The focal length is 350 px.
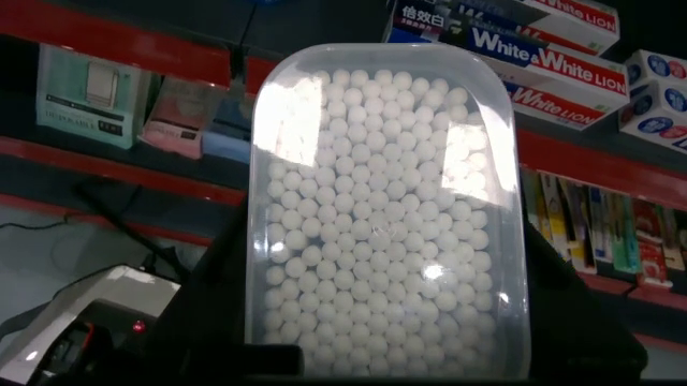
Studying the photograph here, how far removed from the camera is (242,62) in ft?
1.08

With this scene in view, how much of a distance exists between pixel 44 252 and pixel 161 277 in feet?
1.34

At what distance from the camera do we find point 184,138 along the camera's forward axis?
693 millimetres

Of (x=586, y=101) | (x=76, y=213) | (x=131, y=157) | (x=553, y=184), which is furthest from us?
(x=76, y=213)

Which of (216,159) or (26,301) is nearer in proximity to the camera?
(216,159)

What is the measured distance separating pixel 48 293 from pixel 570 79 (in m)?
1.38

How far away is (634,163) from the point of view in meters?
0.36

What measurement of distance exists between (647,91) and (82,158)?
2.877ft

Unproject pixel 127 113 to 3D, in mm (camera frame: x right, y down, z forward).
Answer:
(-404, -152, 668)

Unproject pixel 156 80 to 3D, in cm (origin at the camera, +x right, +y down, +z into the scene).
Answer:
(-36.3, -22.2, 69.5)

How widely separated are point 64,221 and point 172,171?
0.67m

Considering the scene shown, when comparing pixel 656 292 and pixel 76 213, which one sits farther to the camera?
pixel 76 213

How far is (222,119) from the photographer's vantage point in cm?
71.0

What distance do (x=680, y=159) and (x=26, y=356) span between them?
4.203ft

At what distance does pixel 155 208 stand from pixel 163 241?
0.357 ft

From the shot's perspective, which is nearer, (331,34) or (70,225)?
(331,34)

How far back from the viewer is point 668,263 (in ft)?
2.65

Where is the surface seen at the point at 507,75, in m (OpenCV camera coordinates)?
(0.148, -0.104, 0.311)

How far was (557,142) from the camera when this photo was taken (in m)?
0.35

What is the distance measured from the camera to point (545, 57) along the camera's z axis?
30.4 cm

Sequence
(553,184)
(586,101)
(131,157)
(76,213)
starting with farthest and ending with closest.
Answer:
(76,213) → (553,184) → (131,157) → (586,101)

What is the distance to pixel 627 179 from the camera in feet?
1.23

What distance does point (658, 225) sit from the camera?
2.716 ft
